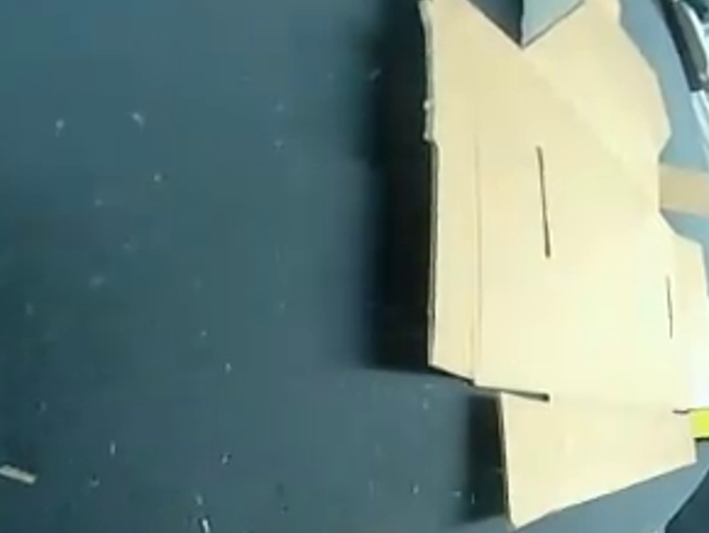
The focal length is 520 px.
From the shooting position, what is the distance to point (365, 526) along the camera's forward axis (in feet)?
0.323

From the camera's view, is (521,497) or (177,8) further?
(521,497)

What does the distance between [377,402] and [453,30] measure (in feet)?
0.352

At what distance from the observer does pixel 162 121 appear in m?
0.085

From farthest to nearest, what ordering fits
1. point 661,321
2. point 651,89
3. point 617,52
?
point 651,89
point 617,52
point 661,321

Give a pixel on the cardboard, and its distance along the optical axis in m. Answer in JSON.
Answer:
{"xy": [561, 248], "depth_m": 0.183}

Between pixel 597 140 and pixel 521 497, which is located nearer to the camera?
pixel 521 497

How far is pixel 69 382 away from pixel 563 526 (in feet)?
0.563

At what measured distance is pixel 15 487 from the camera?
57mm

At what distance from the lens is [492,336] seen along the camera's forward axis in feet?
0.459

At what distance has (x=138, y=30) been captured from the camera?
0.275 feet

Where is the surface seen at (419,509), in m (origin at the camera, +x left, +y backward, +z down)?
(-0.016, -0.110, 0.056)

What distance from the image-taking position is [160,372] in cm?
7.6

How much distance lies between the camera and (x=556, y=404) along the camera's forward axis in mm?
162

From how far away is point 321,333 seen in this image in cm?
10.0

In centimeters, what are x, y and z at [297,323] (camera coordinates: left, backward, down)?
(1.1, -9.6, 1.1)

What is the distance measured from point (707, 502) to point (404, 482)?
1.196m

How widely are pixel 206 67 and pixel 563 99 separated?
7.07 inches
